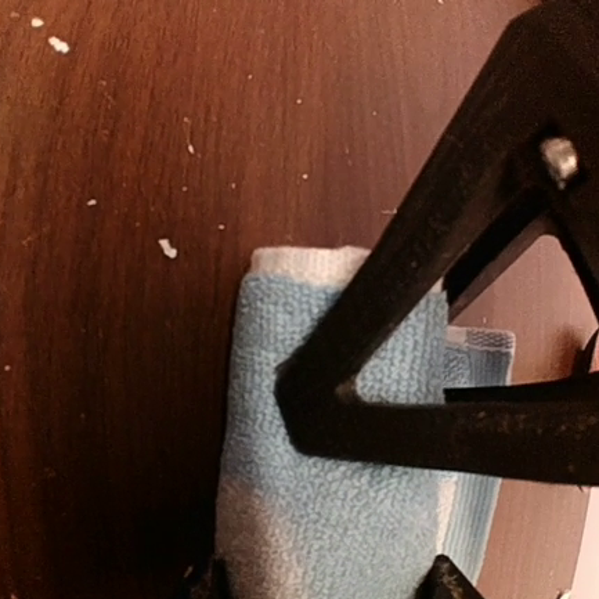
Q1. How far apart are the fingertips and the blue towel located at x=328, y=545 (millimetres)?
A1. about 22 mm

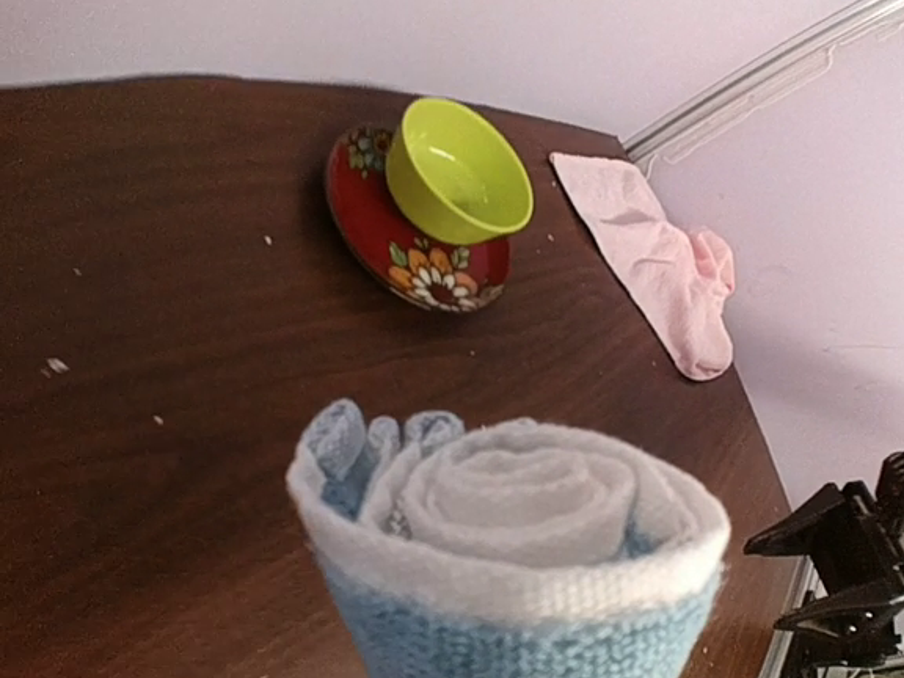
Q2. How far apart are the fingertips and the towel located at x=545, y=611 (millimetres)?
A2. about 49 mm

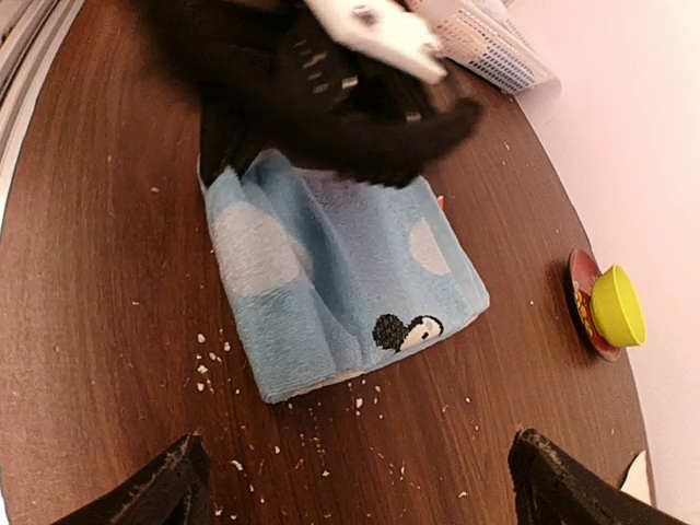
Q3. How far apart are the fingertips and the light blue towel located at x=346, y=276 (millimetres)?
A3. about 117 mm

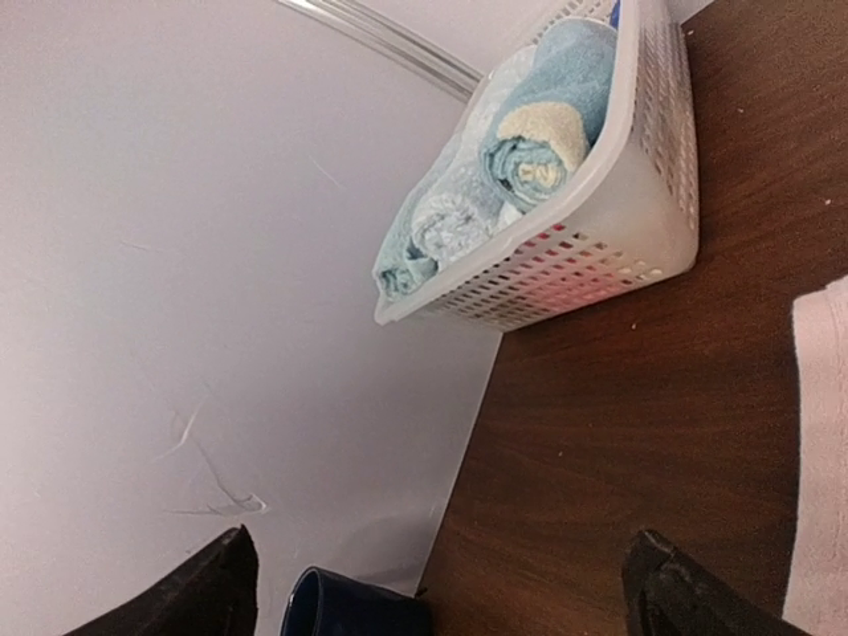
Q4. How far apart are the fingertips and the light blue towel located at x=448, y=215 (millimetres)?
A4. about 186 mm

